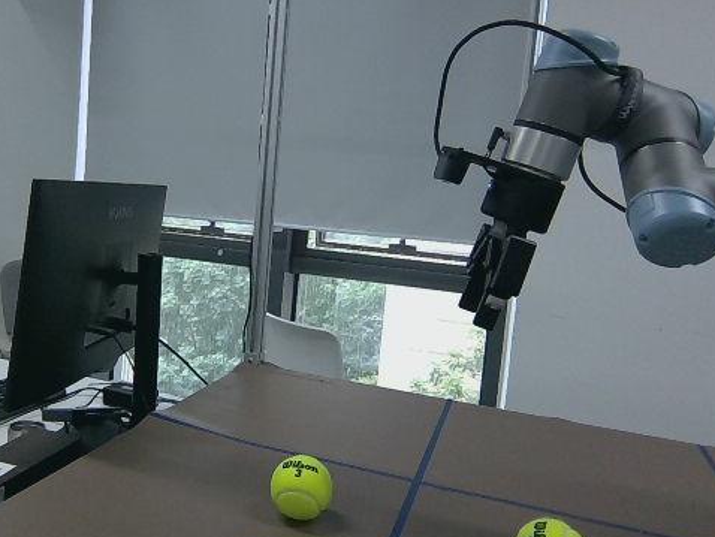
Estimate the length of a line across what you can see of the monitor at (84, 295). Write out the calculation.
True span ≈ 31.3 cm
Opposite edges: (74, 382), (99, 183)
Span in the image = √((99 - 74)² + (382 - 183)²) = 201 px
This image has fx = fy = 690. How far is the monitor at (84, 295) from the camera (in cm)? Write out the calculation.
Distance = focal length · true span / span in the image = 690 · 31.3 / 201 = 107.4 cm
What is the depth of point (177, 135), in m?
2.730
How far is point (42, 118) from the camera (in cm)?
261.8
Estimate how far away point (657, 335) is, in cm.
216.4
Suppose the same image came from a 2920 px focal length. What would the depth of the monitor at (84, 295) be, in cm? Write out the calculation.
Distance = focal length · true span / span in the image = 2920 · 31.3 / 201 = 454.7 cm
